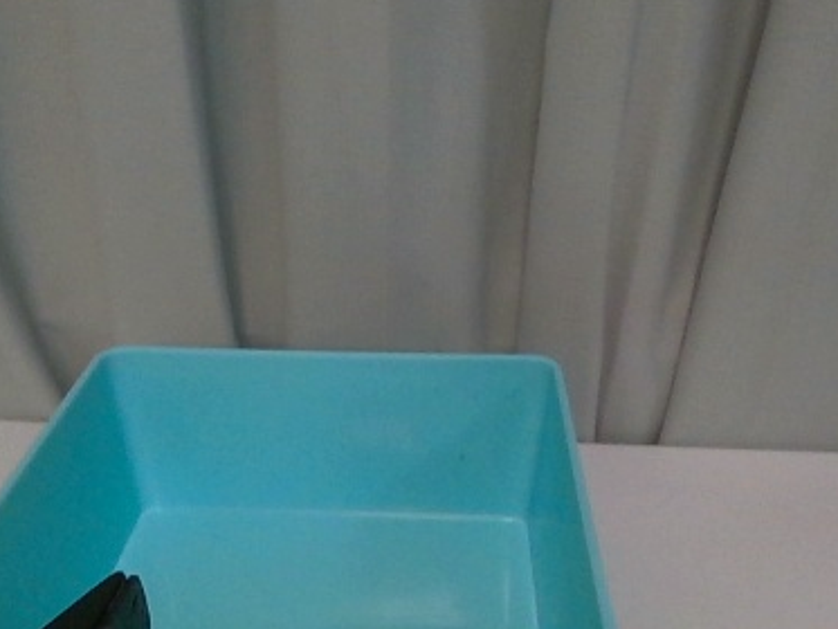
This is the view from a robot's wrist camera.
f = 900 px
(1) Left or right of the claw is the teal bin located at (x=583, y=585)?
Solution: The teal bin located at (x=583, y=585)? right.
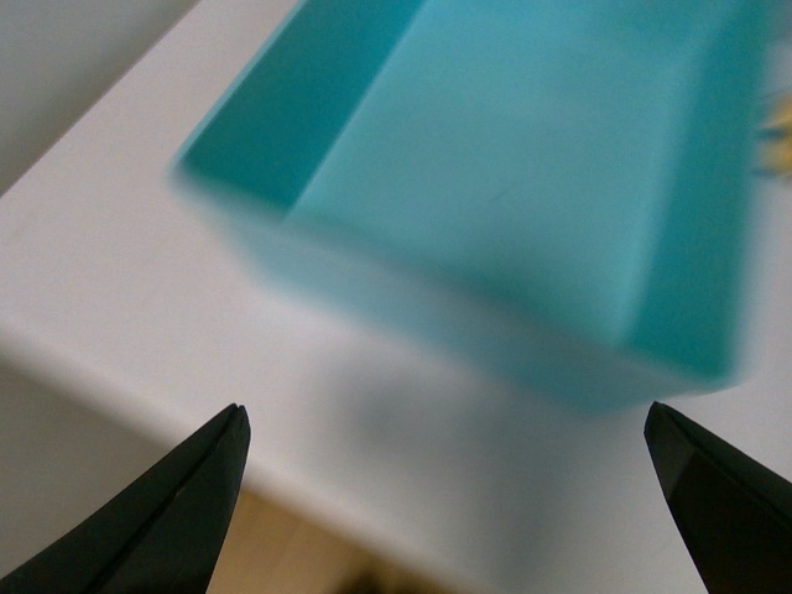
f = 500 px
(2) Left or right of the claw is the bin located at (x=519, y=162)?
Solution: The bin located at (x=519, y=162)? right.
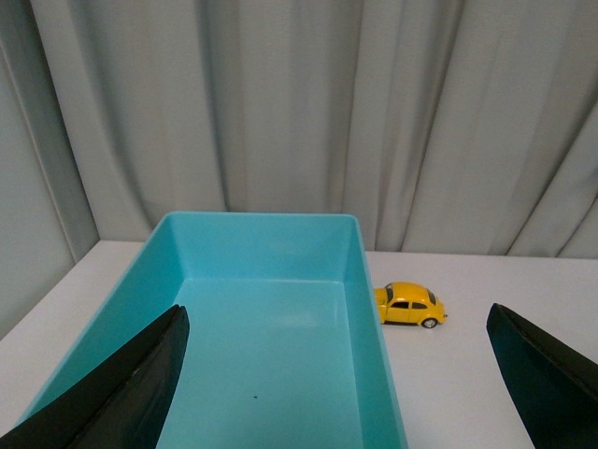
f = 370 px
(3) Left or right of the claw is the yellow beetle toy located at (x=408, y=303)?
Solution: The yellow beetle toy located at (x=408, y=303)? right.
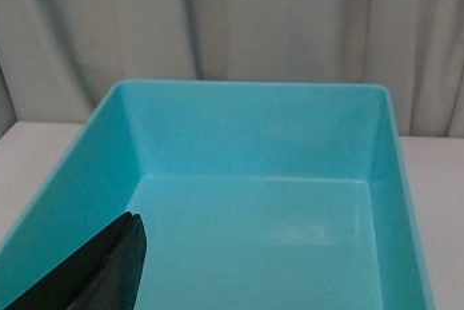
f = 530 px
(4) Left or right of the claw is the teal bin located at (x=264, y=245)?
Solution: The teal bin located at (x=264, y=245)? left.
